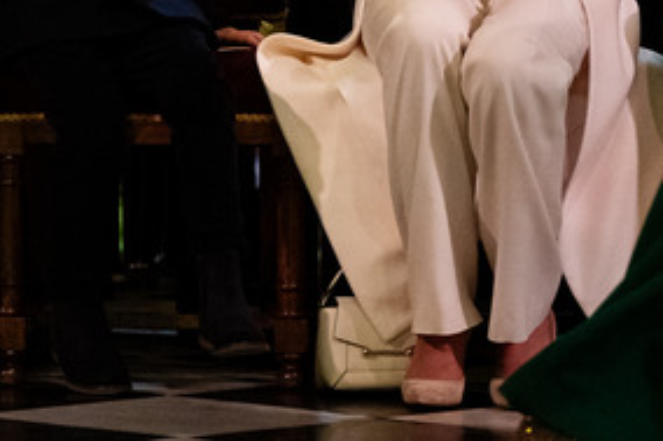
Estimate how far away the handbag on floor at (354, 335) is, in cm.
861.7
